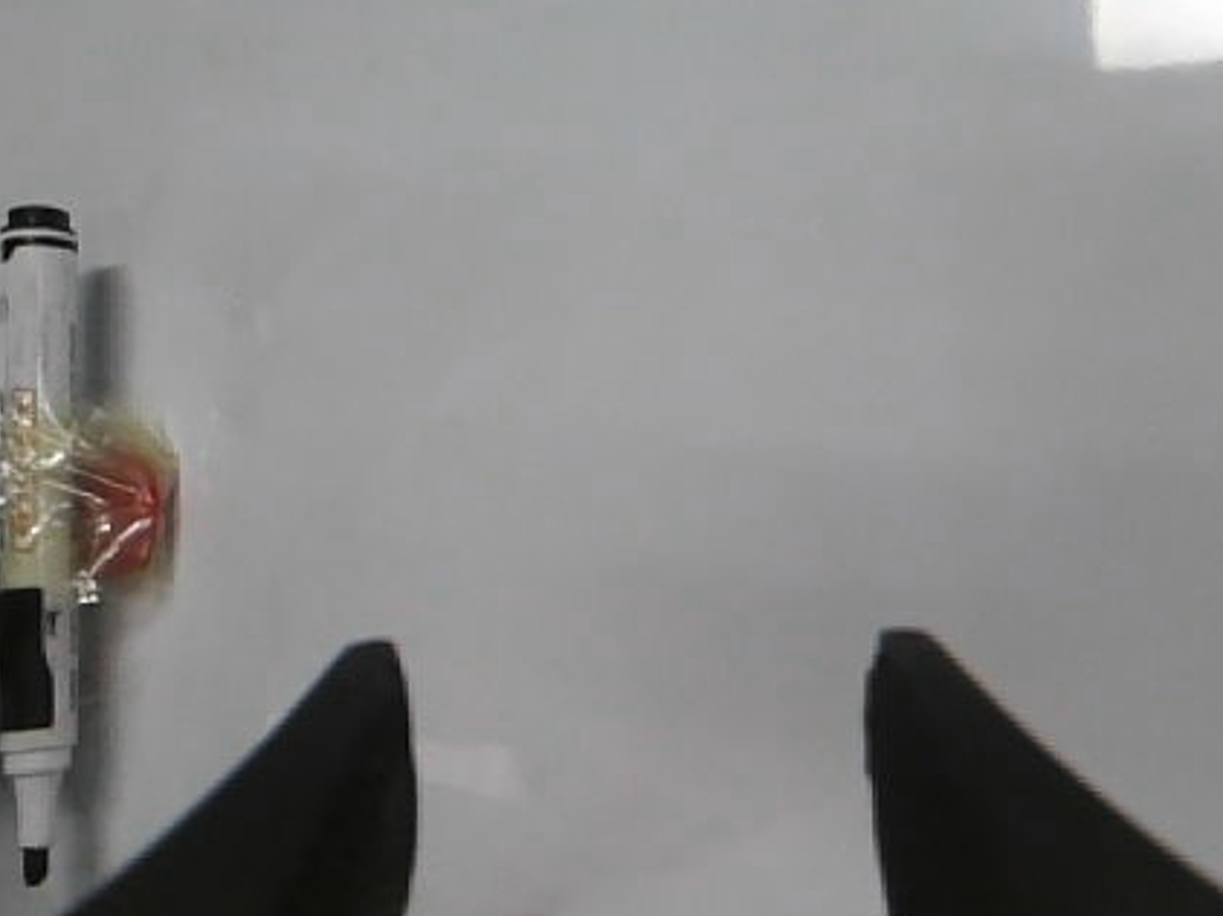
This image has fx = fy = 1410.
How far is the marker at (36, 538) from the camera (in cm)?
30.6
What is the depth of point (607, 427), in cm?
27.7
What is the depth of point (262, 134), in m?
0.324
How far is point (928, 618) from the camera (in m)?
0.245
